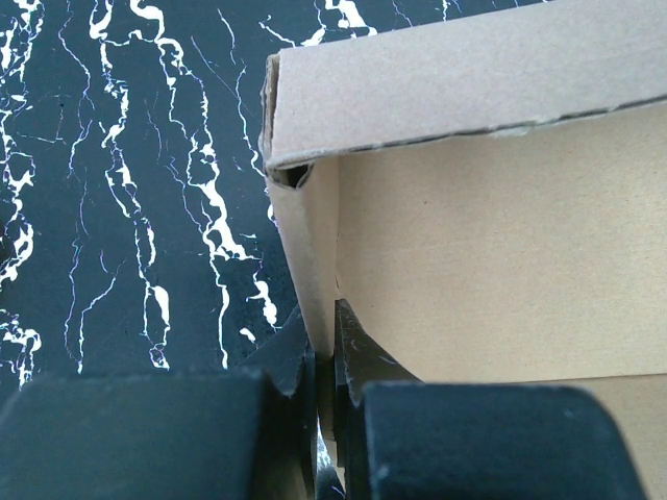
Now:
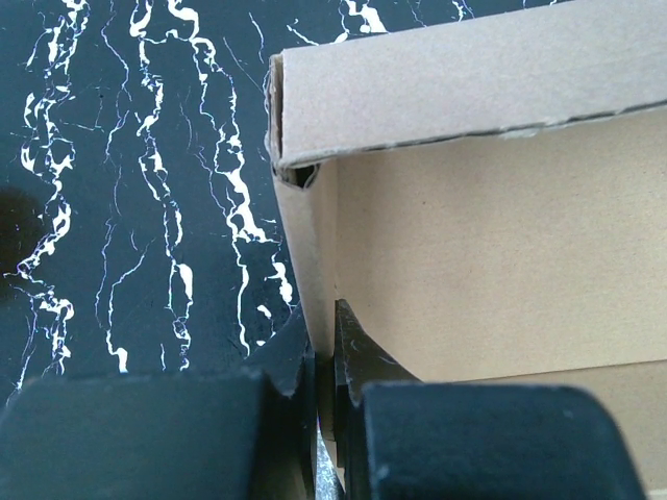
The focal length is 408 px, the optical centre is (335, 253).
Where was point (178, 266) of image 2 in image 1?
[153, 288]
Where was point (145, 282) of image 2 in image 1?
[117, 307]
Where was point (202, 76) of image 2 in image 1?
[170, 80]
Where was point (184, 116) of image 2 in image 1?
[153, 124]
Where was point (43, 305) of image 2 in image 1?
[7, 337]
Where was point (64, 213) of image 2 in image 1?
[26, 234]
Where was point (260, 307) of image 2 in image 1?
[242, 331]
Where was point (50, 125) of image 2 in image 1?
[7, 138]
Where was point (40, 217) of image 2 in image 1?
[1, 240]
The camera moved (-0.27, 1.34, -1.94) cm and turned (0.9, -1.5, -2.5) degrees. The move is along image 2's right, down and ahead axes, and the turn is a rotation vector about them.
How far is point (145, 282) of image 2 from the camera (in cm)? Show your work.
In image 1: (117, 307)
Lens distortion: small
Without the rotation = (117, 307) rotated by (-0.9, 1.5, 2.5) degrees = (128, 304)
Disparity in y = 304 - 282 = 22 px
Pixels from centre = 304 - 253 = 51 px
Depth = (focal length * move down - pixels from centre * move ahead) / disparity = (408 * 1.34 - 51 * (-1.94)) / 22 = (546.72 - (-98.94)) / 22 = 645.66 / 22 = 29.3 cm
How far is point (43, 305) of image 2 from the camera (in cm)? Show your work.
In image 1: (7, 337)
Lens distortion: small
Without the rotation = (7, 337) rotated by (-0.9, 1.5, 2.5) degrees = (20, 328)
Disparity in x = 20 - 43 = -23 px
Pixels from centre = 20 - 335 = -315 px
Depth = (focal length * move right - pixels from centre * move ahead) / disparity = (408 * (-0.27) - (-315) * (-1.94)) / (-23) = (-110.16 - 611.1) / (-23) = -721.26 / (-23) = 31.4 cm
